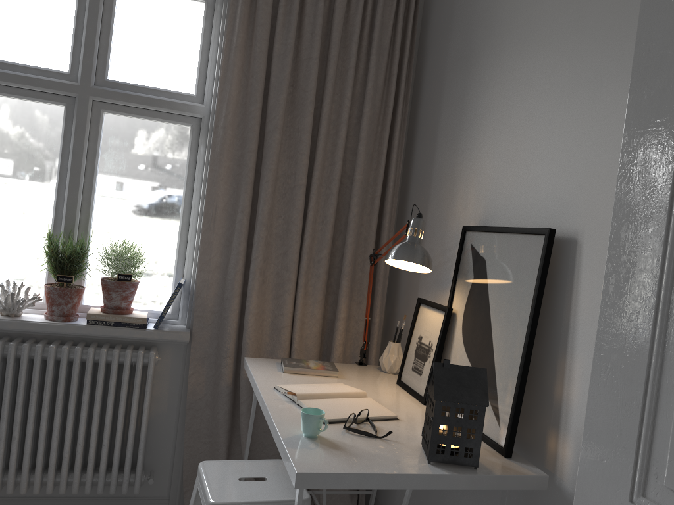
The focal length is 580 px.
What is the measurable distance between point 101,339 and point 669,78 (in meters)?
2.23

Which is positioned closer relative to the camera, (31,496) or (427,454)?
(427,454)

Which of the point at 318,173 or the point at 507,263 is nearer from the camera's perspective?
the point at 507,263

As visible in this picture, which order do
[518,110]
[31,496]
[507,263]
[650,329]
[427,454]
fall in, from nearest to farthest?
[650,329], [427,454], [507,263], [518,110], [31,496]

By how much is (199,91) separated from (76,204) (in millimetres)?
722

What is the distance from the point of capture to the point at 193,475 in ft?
8.26

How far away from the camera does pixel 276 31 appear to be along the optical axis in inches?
96.7

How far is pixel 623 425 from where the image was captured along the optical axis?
1091 millimetres

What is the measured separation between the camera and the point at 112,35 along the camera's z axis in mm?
2497

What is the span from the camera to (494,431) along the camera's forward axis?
1.61m

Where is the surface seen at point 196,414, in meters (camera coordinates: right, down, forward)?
(-0.60, 0.70, 2.50)

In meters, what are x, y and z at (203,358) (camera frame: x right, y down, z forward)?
(-0.57, 0.46, 2.50)

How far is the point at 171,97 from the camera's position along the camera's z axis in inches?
101

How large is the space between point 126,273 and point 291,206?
0.74 m

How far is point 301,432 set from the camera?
5.05 feet

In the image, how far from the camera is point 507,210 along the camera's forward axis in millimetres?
1834

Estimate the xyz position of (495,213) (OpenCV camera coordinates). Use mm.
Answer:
(517, -121, 1905)

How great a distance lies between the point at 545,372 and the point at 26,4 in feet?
8.02

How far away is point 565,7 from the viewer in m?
1.66

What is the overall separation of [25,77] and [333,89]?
4.17 ft

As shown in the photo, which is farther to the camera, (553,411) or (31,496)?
(31,496)

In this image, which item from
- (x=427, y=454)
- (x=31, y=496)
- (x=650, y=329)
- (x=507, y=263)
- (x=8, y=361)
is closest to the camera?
(x=650, y=329)

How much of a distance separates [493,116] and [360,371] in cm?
109
